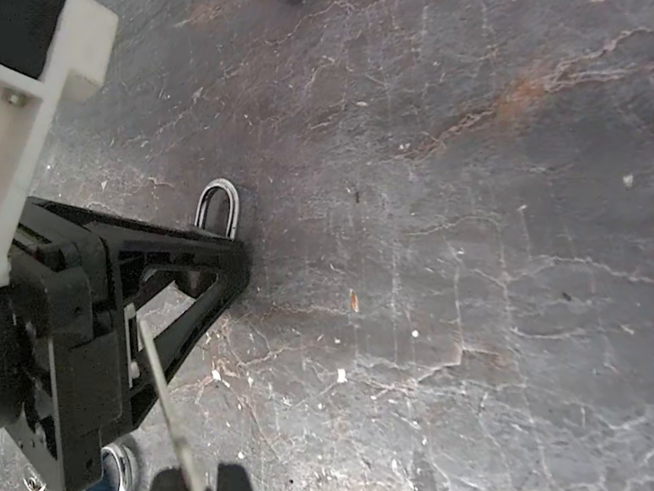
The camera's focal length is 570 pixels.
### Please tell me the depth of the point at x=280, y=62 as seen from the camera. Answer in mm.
About 241 millimeters.

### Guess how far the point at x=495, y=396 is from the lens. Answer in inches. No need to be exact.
About 7 inches.

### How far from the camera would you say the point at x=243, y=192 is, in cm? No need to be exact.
About 25 centimeters.

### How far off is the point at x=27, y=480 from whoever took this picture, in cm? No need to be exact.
About 34 centimeters.

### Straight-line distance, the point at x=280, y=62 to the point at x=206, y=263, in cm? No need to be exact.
About 9 centimeters.

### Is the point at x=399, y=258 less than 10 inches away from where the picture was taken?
Yes.

